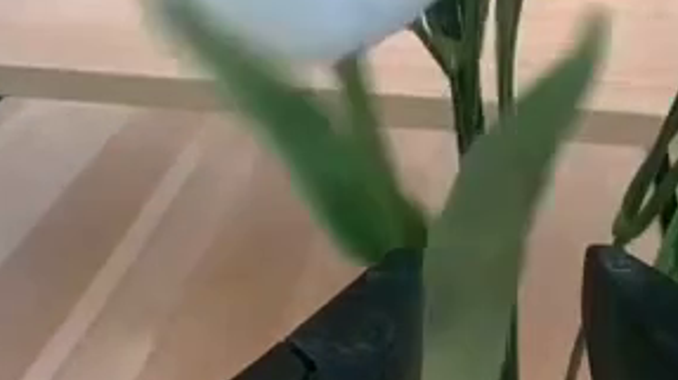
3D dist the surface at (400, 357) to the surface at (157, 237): 327 mm
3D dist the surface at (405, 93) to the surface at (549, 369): 161 mm
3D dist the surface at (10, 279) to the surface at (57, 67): 178 mm
